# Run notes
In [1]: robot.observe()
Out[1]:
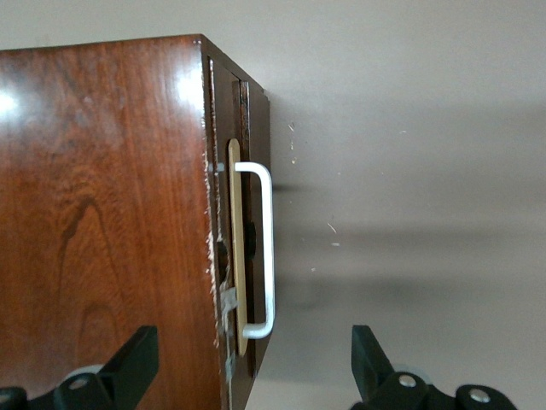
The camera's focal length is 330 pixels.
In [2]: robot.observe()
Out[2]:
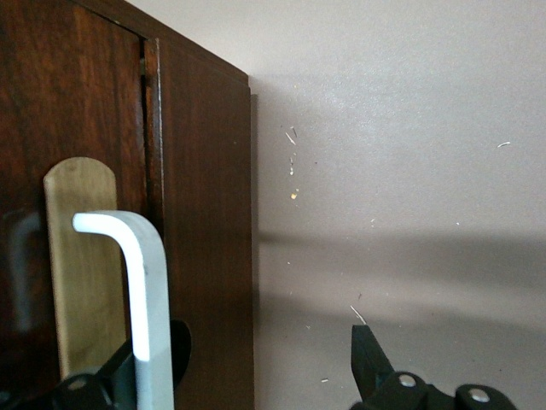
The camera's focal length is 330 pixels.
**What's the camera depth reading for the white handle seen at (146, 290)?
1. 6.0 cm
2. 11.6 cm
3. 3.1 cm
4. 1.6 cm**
2.

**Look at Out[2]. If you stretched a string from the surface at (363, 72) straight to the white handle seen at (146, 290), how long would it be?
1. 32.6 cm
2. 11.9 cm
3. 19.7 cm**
3.

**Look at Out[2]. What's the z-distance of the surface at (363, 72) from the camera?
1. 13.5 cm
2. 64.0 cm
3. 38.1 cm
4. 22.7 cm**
4.

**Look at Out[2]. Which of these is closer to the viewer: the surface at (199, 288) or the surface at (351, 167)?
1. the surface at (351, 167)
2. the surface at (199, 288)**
2.

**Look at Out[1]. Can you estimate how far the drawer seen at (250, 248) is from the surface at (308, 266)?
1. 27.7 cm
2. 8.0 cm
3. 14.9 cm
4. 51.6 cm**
3.

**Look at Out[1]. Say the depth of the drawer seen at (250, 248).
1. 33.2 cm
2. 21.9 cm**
1.

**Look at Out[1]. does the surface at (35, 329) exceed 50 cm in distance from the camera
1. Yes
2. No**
2.

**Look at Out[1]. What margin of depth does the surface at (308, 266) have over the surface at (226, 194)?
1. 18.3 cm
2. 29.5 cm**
1.

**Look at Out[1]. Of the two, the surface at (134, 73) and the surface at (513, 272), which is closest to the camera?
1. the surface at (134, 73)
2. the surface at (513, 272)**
1.

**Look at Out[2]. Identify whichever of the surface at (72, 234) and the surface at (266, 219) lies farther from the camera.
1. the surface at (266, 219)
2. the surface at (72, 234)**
1.

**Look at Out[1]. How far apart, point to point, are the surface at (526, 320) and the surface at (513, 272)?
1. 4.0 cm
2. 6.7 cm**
2.

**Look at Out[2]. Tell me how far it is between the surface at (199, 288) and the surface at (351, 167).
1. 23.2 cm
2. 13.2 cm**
2.

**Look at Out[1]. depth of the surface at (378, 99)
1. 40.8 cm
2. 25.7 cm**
1.

